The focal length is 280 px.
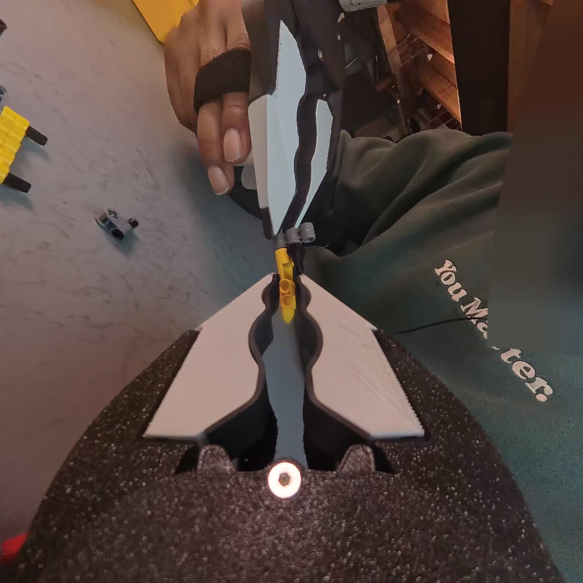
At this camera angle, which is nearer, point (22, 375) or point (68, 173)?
point (22, 375)

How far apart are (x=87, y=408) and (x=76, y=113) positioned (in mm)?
160

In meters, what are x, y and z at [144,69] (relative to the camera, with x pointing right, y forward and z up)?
(-0.126, 0.250, 0.189)

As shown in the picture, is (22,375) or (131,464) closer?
(131,464)

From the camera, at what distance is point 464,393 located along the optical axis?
207 millimetres

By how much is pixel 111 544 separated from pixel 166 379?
1.47 inches

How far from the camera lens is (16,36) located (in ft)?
0.493

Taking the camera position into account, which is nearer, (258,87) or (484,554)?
(484,554)

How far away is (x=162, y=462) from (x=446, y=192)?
352mm

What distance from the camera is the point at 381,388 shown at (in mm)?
74

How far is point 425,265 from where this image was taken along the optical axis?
0.896 ft

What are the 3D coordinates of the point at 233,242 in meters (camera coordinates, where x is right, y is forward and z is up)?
(-0.050, 0.250, 0.042)

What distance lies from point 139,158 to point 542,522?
34.2cm

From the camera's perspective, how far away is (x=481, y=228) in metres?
0.270

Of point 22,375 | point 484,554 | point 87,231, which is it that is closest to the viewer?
point 484,554

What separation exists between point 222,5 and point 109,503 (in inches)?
8.99

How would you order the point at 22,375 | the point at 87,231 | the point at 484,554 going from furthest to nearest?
the point at 87,231, the point at 22,375, the point at 484,554

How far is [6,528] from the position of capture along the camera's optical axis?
7.1 cm

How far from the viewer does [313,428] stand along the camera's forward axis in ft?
0.243

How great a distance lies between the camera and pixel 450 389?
0.212 meters

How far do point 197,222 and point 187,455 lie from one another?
184 millimetres

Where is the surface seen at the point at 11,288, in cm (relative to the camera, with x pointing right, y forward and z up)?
(-9.6, 9.7, 0.1)

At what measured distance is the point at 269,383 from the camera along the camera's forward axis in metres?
0.199
